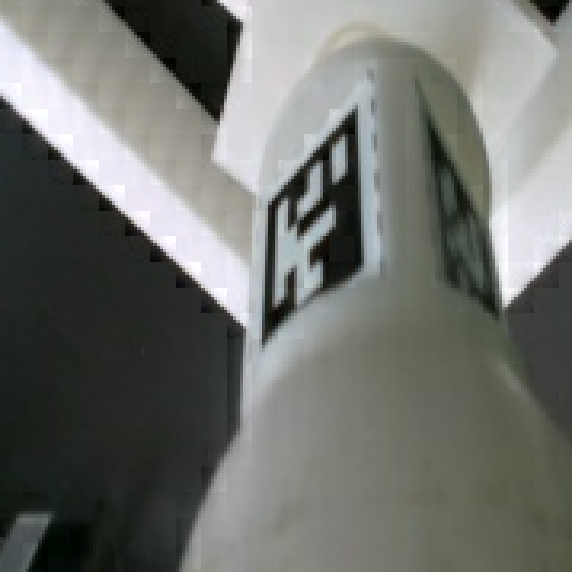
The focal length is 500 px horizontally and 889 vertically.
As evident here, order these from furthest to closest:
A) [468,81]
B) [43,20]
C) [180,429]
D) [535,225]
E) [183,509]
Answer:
[183,509]
[180,429]
[43,20]
[535,225]
[468,81]

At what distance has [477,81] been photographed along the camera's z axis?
0.106m

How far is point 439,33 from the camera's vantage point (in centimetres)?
10.4

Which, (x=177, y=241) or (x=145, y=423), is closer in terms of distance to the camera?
(x=177, y=241)

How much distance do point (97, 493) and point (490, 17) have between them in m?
0.357

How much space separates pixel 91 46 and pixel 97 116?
0.055 ft

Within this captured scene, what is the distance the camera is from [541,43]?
10.0 centimetres

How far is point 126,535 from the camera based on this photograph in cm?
40.5

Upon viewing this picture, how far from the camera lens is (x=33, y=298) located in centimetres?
29.1

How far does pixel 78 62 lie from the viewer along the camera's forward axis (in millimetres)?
180

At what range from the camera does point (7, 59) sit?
0.175 m

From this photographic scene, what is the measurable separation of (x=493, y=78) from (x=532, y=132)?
0.181 ft

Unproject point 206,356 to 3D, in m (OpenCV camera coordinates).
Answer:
(-0.044, 0.022, 0.278)

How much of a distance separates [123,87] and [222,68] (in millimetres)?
36

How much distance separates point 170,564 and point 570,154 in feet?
1.152

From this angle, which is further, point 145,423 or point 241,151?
point 145,423

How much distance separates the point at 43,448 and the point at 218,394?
0.159 metres

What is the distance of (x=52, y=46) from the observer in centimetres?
17.7

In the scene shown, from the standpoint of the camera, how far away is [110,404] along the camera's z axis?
1.059 feet

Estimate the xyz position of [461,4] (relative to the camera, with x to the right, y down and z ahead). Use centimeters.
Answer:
(3.5, -3.2, 10.0)

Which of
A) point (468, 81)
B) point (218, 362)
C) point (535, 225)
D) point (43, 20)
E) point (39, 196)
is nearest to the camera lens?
point (468, 81)

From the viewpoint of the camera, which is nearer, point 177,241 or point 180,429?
point 177,241

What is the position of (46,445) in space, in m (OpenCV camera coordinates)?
(-0.170, 0.064, 0.368)
